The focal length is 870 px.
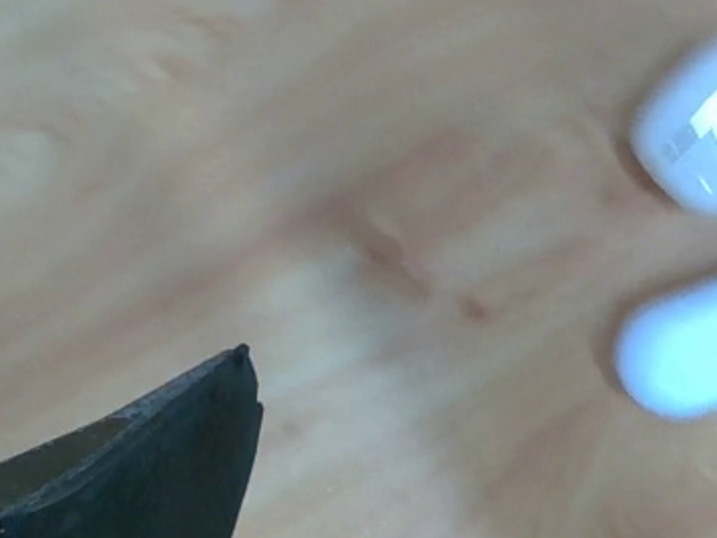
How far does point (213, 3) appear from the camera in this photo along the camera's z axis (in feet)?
0.99

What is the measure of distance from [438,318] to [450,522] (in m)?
0.07

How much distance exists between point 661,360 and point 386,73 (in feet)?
0.44

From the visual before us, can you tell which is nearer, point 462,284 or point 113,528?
point 113,528

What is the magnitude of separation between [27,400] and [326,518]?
11.1cm

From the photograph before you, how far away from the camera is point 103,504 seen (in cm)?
10.0

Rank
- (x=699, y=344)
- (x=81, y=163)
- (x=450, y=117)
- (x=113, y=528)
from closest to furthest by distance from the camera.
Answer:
(x=113, y=528) < (x=699, y=344) < (x=450, y=117) < (x=81, y=163)

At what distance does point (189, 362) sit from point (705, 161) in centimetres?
18.7

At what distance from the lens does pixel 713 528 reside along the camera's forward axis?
0.29 meters

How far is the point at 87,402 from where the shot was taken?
323mm

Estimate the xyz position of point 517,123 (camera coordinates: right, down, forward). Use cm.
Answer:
(5.4, -5.0, 29.1)

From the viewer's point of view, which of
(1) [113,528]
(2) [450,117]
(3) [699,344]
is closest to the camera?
(1) [113,528]

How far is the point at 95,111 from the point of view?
31.1 centimetres

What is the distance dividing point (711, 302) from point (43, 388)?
0.759 ft

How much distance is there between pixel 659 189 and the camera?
28.5cm

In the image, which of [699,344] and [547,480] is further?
[547,480]

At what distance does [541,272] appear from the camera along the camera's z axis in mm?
295

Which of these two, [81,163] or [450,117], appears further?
[81,163]

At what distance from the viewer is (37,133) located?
31.5 cm

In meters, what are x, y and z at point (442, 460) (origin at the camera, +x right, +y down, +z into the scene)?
(0.031, 0.068, 0.307)

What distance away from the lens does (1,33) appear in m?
0.31

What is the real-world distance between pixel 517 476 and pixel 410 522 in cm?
4.1

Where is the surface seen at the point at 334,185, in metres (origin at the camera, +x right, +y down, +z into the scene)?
(-0.007, -0.028, 0.302)
